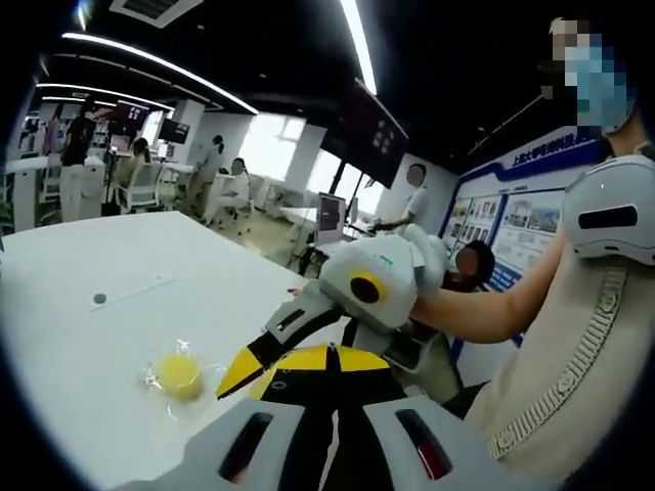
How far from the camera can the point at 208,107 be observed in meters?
4.996

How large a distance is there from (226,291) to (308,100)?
433.1cm

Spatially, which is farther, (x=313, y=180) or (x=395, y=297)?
(x=313, y=180)

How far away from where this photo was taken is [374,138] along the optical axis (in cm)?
92.0

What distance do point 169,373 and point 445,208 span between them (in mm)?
4926

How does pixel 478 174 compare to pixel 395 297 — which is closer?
pixel 395 297

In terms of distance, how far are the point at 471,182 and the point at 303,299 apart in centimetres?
406.6

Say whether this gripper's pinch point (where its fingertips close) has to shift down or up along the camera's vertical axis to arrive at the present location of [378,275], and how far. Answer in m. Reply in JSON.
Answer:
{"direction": "up", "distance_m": 0.031}

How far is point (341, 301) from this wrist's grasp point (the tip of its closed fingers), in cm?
4.5

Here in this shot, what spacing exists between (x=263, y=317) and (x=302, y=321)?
441 mm

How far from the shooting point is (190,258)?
66.0 centimetres

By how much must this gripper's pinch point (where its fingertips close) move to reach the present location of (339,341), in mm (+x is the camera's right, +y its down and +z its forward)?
(24, 216, 441)

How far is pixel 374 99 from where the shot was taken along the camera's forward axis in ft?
2.602

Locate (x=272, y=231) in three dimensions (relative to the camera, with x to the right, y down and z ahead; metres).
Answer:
(-1.147, -0.272, 4.120)

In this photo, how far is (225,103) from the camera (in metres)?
4.616

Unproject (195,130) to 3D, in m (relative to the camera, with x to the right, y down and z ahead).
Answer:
(-4.288, -3.643, 5.152)

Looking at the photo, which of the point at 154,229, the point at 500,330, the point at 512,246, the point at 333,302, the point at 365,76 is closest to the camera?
the point at 333,302

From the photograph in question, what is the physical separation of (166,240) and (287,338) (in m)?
0.827

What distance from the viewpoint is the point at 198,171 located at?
299.6cm

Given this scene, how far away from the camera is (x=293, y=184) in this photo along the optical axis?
5.125 metres

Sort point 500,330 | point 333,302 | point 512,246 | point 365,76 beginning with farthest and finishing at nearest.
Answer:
1. point 365,76
2. point 512,246
3. point 500,330
4. point 333,302

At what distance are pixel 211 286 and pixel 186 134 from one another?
3.591 metres

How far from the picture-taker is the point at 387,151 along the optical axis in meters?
1.041

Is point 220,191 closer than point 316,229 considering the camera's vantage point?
No

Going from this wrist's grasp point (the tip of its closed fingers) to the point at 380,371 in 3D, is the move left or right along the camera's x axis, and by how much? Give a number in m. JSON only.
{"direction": "right", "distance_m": 0.022}

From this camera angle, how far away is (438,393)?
4.626ft

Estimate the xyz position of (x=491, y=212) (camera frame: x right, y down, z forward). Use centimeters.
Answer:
(200.4, -41.8, 215.2)
